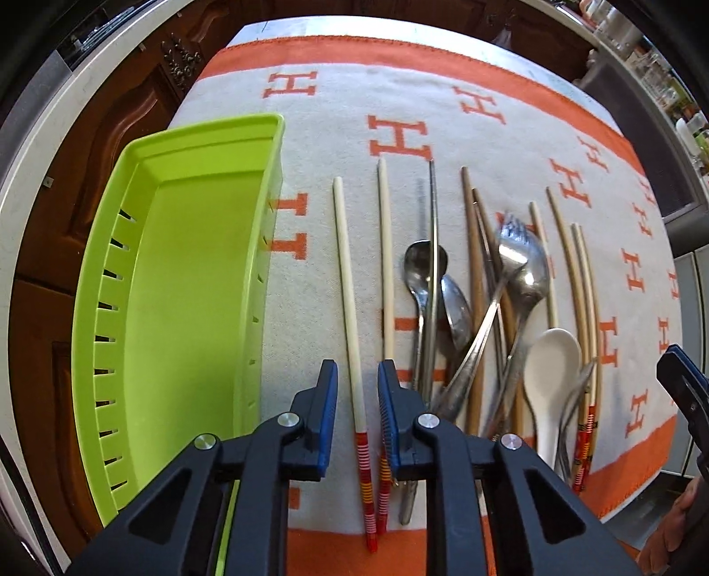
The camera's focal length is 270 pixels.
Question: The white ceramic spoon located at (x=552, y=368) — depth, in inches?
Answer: About 5.3 inches.

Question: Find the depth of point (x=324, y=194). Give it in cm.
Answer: About 16.1 centimetres.

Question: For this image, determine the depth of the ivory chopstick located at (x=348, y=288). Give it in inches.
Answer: Its depth is about 5.9 inches.

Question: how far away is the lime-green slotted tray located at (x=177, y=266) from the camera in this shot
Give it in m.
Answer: Close to 0.146 metres.

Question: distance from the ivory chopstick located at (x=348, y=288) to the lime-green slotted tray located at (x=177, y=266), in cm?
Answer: That's roughly 10.9 centimetres.

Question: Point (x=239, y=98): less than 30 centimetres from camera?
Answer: yep

